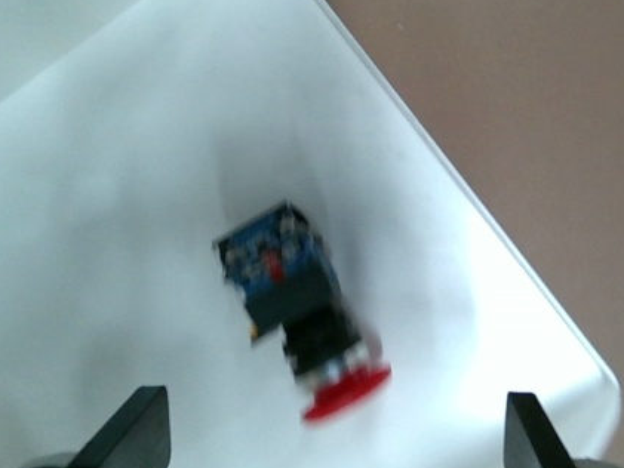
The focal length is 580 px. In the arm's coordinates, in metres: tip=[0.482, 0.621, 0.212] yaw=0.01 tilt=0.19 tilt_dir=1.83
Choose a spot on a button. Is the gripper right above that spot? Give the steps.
Button: at (291, 305)
Going straight down, the gripper lands at: (357, 365)
Offset right in the picture ≈ -0.024 m
Offset up in the picture ≈ 0.023 m
Picture right, in the arm's axes = (cos(yaw), sin(yaw)) = (cos(0.01), sin(0.01)) = (1.000, 0.010)
Picture up, in the arm's axes = (-sin(yaw), cos(yaw)) = (-0.010, 1.000)
Move = offset right × picture right + offset up × picture up = -0.024 × (1.000, 0.010) + 0.023 × (-0.010, 1.000) = (-0.024, 0.023) m
Goal = tip + move = (0.482, 0.621) + (-0.024, 0.023) = (0.458, 0.644) m
Length of the move = √((-0.024)² + 0.023²) = 0.033 m
Lined up (within 0.02 m)? 0.033 ≥ 0.02, so no
